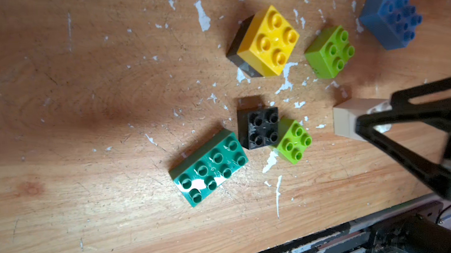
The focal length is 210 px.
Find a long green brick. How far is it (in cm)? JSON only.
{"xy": [209, 166], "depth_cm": 17.7}
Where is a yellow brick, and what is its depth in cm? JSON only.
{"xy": [271, 38], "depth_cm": 14.7}
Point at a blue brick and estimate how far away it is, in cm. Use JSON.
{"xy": [388, 16], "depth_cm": 21.0}
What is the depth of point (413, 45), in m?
0.264
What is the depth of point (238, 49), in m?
0.160
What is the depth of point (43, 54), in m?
0.132
